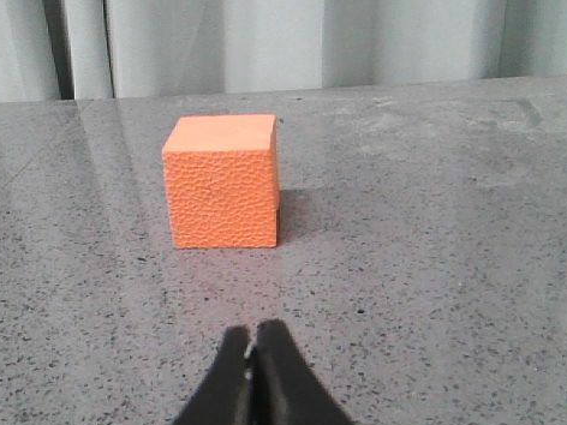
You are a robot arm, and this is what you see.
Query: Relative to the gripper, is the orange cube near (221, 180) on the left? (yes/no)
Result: yes
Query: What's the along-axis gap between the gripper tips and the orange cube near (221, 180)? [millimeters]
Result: 205 millimeters
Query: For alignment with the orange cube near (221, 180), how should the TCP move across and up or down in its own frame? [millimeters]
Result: left 22 millimeters, down 28 millimeters
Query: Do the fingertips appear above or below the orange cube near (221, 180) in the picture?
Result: below
